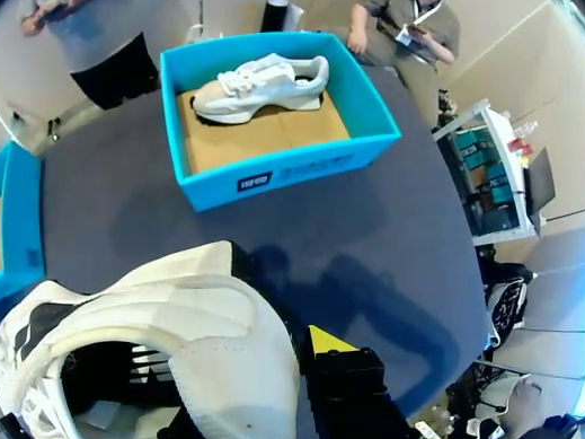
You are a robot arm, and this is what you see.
From this vantage point, how far off is the spot at pixel (480, 287)?
[a] 1.01 m
[b] 0.54 m
=> [b] 0.54 m
Which has the larger distance to the camera, the spot at pixel (285, 295) or the spot at pixel (400, 201)?
[a] the spot at pixel (400, 201)
[b] the spot at pixel (285, 295)
=> [a] the spot at pixel (400, 201)
I'd like to know the distance between the spot at pixel (242, 233) and the spot at pixel (400, 201).
[a] 0.55 m
[b] 0.36 m
=> [b] 0.36 m
Can you measure the spot at pixel (356, 198) to the spot at pixel (264, 98)?
[a] 0.48 m
[b] 0.16 m
[c] 0.28 m
=> [c] 0.28 m
